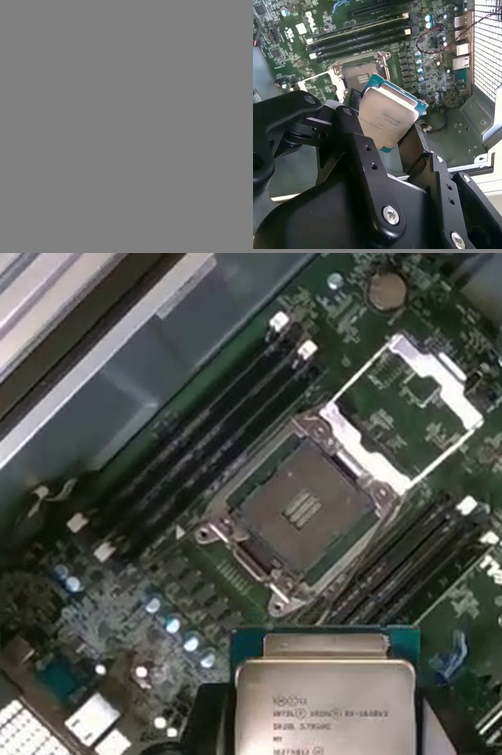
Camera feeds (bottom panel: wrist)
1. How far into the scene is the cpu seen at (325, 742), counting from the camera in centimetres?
15.2 cm
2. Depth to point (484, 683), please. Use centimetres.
30.8 cm
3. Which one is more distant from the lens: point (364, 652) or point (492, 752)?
point (364, 652)
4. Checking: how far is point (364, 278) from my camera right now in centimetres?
34.9 cm
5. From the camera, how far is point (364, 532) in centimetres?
35.0 cm
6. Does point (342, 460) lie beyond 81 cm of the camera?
no
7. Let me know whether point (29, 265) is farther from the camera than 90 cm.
no
